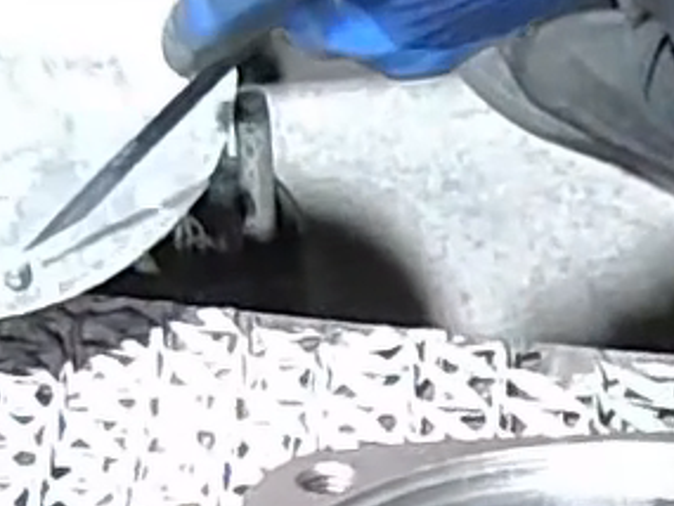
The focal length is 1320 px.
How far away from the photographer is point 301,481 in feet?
0.879

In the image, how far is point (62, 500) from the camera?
44.1 centimetres

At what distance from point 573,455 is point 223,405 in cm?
19.2

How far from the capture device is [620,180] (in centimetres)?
69.0

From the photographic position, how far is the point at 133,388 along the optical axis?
1.486 ft

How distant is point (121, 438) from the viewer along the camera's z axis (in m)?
0.448

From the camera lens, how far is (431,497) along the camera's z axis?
26.8 cm

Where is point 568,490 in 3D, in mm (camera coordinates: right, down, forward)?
(49, 51, 275)

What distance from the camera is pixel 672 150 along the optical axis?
0.639 m

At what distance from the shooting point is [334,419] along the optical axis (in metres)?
0.439

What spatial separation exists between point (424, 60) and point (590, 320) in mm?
338

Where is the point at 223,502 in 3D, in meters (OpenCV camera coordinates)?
(-0.037, 0.083, 0.435)

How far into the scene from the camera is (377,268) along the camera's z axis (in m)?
0.681

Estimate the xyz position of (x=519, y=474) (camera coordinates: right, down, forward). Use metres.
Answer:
(0.039, 0.047, 0.274)
